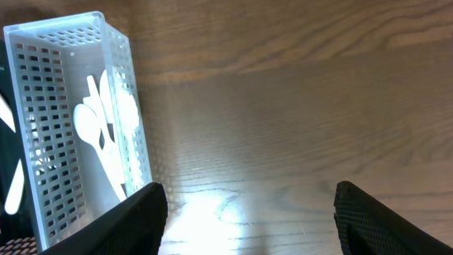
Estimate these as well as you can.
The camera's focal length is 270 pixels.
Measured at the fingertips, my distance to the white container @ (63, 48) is 42 centimetres.
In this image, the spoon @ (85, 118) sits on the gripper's left.
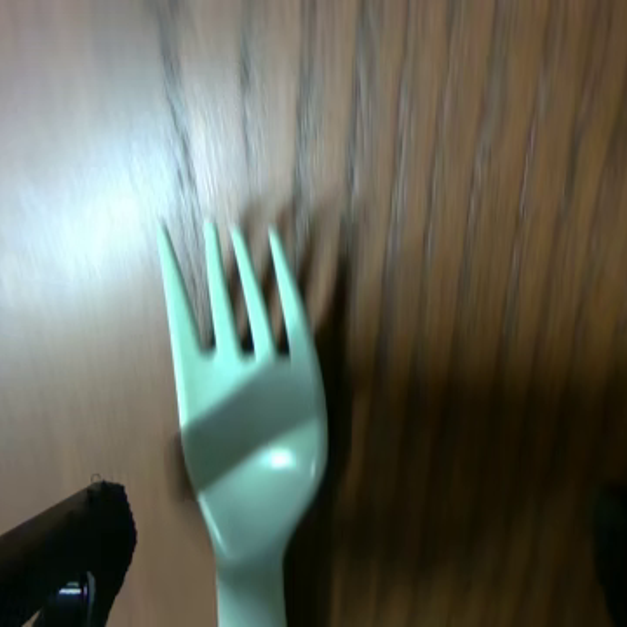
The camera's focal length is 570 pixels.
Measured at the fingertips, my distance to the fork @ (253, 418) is 2 centimetres.
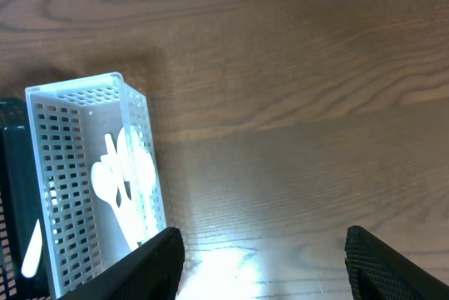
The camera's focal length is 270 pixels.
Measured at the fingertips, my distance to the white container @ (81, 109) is 43 centimetres.
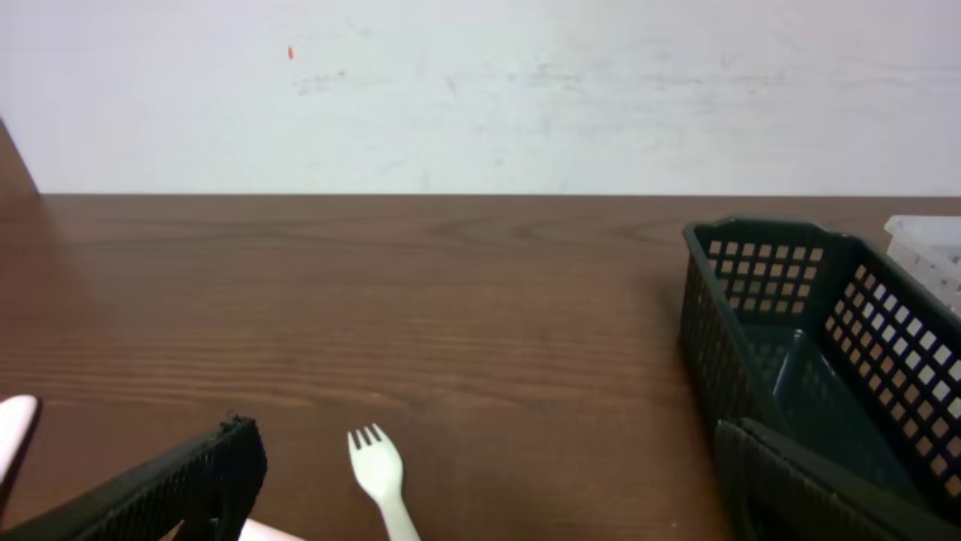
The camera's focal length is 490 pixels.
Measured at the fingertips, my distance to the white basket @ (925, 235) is 44 centimetres.
